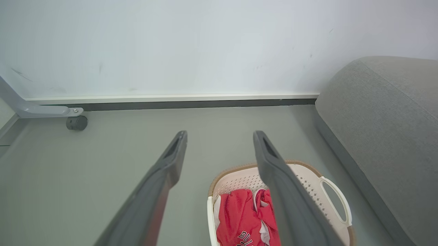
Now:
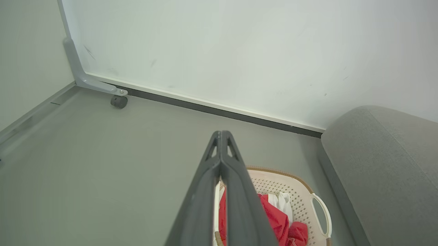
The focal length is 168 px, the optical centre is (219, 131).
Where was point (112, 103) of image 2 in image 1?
[68, 127]
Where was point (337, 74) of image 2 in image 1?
[321, 28]
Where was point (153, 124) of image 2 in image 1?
[124, 139]
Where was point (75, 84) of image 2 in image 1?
[18, 117]
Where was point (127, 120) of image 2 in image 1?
[91, 142]
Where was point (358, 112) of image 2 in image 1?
[352, 68]
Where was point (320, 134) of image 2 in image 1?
[314, 100]
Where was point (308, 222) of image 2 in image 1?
[322, 209]
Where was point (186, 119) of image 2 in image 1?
[161, 121]
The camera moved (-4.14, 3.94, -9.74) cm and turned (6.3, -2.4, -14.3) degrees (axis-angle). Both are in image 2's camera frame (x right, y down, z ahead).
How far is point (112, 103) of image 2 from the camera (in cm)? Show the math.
Same point in image 1: (68, 127)
Lens distortion: too large to triangulate
Depth by eye ≈ 66.7 cm
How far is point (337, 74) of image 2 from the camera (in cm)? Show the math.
Same point in image 1: (321, 28)
Lens distortion: small
Without the rotation = (321, 28) rotated by (-6.3, 2.4, 14.3) degrees = (345, 77)
Disparity in x = 345 - 337 = 8 px, too small to triangulate
Depth by eye ≈ 65.9 cm
